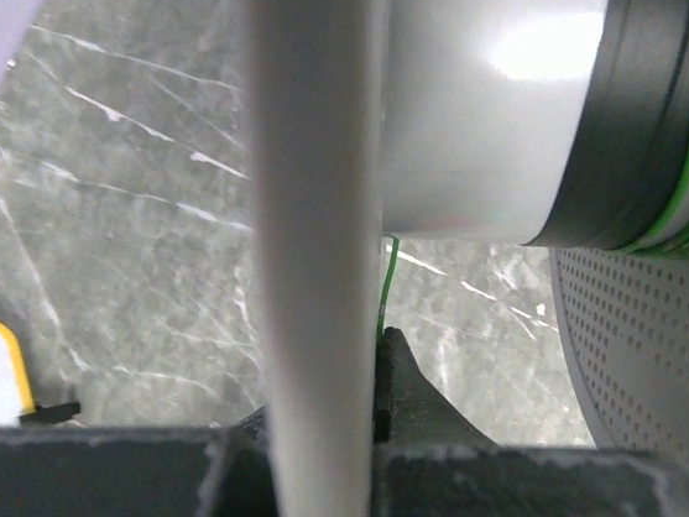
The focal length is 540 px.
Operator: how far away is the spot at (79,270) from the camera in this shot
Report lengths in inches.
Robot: About 16.8 in
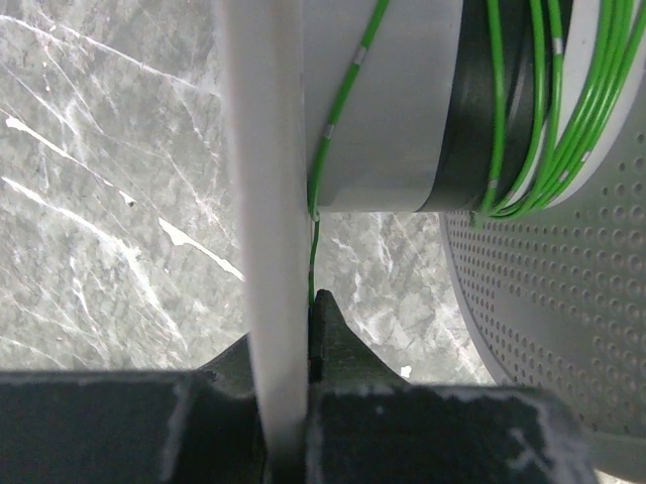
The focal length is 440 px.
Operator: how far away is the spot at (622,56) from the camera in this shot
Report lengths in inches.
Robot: About 3.3 in
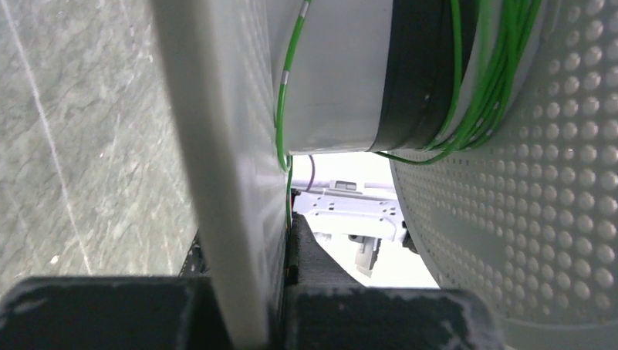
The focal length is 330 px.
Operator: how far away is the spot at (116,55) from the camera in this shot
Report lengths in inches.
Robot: About 12.4 in
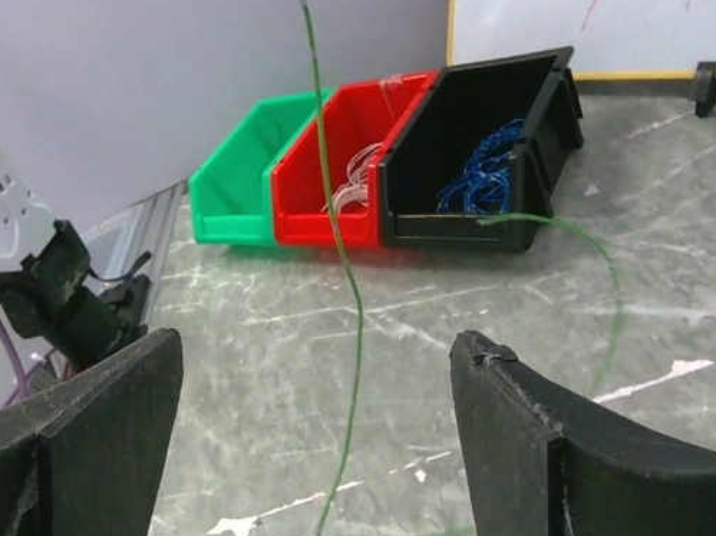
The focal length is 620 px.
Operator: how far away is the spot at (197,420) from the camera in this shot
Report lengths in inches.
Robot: About 19.7 in
